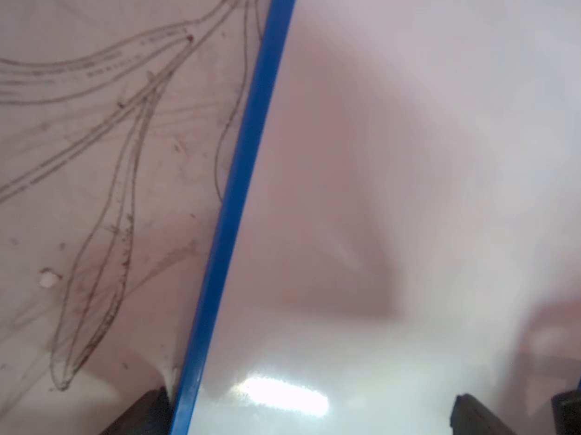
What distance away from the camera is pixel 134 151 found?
85 millimetres

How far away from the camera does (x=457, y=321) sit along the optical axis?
0.127m

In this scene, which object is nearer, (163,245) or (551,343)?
(163,245)

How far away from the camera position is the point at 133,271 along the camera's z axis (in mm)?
89

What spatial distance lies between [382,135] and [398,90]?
0.015m

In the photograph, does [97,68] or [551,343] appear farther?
[551,343]

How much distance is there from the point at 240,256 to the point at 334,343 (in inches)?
1.83

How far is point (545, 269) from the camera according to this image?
138 millimetres

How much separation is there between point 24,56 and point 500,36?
0.467 feet

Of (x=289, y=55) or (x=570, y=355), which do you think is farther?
(x=570, y=355)

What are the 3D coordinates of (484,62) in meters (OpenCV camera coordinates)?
(0.070, -0.052, 0.111)

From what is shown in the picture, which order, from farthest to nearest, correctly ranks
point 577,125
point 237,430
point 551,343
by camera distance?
1. point 551,343
2. point 577,125
3. point 237,430

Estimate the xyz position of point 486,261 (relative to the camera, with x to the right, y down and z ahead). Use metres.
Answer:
(0.083, 0.018, 0.126)

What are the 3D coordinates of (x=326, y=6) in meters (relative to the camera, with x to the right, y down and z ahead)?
(0.011, -0.058, 0.094)

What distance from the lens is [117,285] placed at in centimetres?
8.8

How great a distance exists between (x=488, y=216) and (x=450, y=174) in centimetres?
2.7

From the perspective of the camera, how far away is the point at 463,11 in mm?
106

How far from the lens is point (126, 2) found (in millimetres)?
81

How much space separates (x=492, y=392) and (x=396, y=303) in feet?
0.256

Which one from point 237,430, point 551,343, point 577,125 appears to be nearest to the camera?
point 237,430

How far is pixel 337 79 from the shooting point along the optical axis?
98 millimetres

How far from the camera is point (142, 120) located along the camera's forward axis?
85 millimetres

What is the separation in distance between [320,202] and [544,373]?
15.6 centimetres
